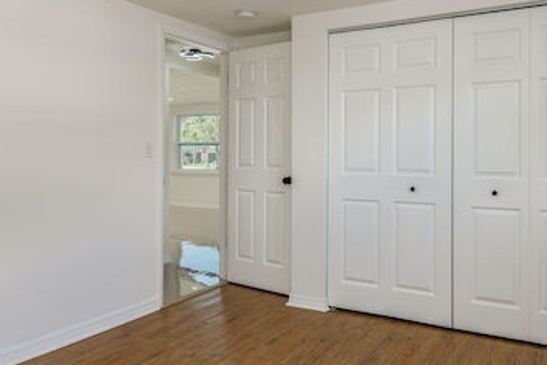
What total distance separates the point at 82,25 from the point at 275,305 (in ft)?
8.33

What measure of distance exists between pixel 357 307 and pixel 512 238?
4.22 feet

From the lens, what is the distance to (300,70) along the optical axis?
3513 millimetres

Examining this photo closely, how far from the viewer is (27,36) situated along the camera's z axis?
9.06ft

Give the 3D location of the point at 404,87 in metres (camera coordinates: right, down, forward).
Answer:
(0.98, -0.71, 3.08)

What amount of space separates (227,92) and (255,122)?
48 centimetres

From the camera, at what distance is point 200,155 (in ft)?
32.4

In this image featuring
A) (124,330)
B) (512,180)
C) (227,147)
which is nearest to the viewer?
(512,180)

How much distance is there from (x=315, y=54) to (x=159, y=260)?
6.83ft

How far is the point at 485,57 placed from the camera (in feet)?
8.99

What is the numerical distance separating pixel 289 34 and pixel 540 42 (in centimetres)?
218

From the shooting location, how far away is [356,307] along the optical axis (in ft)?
11.2

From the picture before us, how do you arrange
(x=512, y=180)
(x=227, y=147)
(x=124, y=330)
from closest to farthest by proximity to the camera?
(x=512, y=180), (x=124, y=330), (x=227, y=147)

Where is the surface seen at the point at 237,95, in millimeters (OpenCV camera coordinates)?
(-323, -841, 4116)

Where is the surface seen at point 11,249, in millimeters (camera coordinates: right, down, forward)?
(-1514, 379, 2784)

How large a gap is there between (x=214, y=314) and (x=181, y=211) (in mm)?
6181

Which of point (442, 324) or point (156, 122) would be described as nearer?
point (442, 324)

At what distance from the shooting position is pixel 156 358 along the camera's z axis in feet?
9.26

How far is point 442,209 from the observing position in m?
3.00

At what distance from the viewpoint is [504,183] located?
2739 mm

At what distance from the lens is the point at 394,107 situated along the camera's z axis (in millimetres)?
3131

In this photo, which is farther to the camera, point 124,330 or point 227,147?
point 227,147
